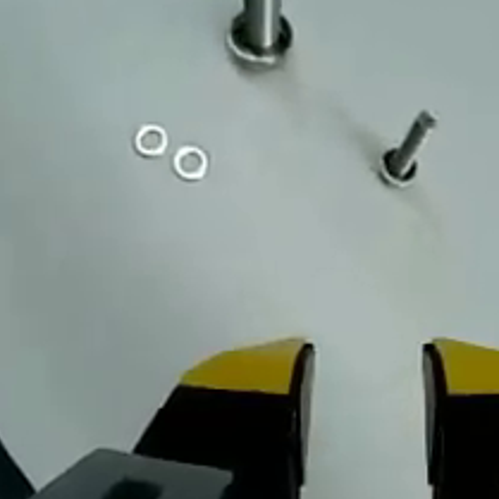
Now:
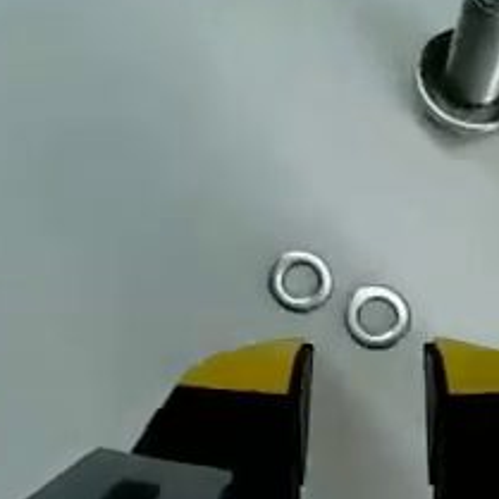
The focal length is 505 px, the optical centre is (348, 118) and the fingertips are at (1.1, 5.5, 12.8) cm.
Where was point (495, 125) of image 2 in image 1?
[273, 59]
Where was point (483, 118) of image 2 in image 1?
[266, 55]
